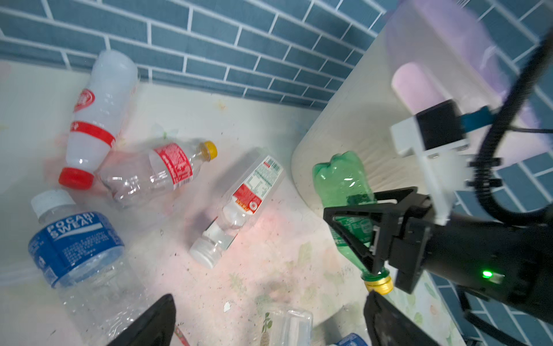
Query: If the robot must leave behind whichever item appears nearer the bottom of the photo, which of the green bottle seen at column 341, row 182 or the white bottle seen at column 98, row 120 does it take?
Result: the white bottle
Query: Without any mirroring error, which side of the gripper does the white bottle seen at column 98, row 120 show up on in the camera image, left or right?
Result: left
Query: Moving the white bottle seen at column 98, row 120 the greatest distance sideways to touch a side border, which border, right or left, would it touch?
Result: right
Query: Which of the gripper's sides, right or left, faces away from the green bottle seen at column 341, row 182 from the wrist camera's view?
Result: left
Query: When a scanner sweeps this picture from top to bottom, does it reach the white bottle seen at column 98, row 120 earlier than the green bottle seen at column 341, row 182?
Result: yes
